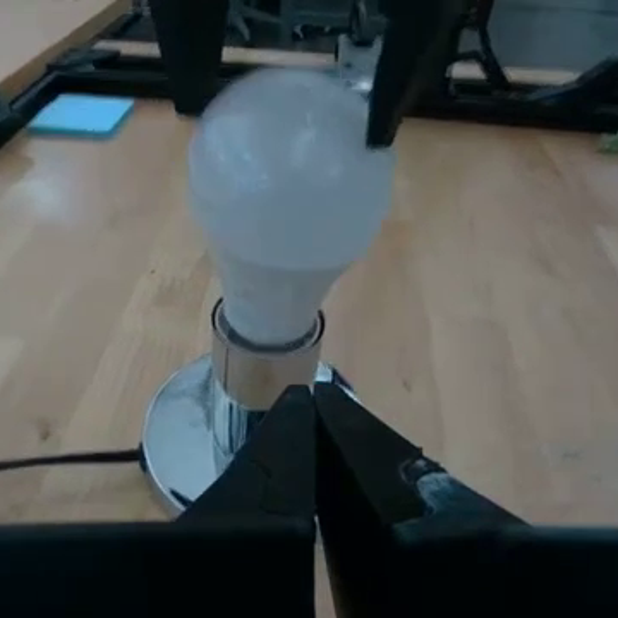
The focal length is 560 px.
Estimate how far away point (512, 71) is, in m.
0.626
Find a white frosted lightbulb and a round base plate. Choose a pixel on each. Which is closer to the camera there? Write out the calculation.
White frosted lightbulb: pixel (289, 182), depth ≈ 14.4 cm
Round base plate: pixel (179, 455), depth ≈ 22.5 cm
Depths: 14.4 < 22.5
Closer to the camera: white frosted lightbulb
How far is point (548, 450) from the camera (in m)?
0.252
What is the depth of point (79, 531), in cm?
3.6
